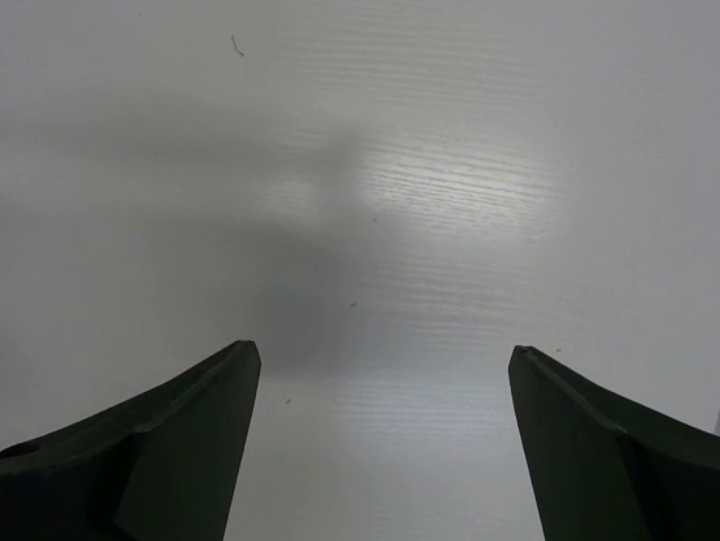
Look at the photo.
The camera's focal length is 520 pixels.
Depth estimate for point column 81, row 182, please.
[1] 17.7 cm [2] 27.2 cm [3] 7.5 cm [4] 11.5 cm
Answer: 2
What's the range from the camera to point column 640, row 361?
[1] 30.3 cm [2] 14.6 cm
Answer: 1
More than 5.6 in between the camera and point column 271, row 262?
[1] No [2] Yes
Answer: 2
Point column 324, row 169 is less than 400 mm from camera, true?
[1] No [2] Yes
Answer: 2
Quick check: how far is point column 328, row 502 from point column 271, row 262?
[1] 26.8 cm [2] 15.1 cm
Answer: 2
